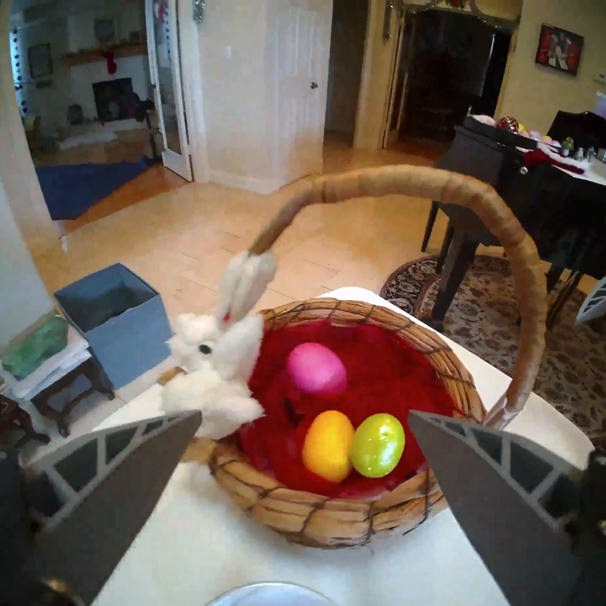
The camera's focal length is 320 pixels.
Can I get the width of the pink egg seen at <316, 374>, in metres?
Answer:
0.048
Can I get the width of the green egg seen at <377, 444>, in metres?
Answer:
0.034
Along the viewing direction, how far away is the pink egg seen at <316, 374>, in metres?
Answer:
0.256
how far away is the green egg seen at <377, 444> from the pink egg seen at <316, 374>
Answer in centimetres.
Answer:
7.4
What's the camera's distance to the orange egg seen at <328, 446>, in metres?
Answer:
0.224
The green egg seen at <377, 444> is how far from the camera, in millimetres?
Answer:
205
